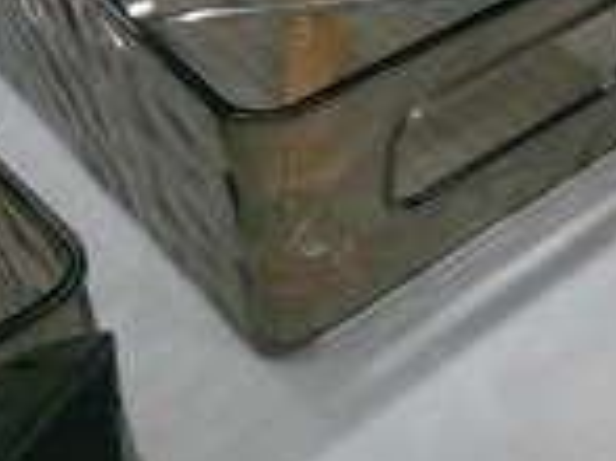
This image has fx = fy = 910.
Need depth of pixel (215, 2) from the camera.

Somewhere near 32.2 centimetres.

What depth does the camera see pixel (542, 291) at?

That's 23.5 centimetres.

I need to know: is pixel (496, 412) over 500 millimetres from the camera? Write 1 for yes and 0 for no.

0

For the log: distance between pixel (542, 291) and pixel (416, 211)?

~4.6 centimetres

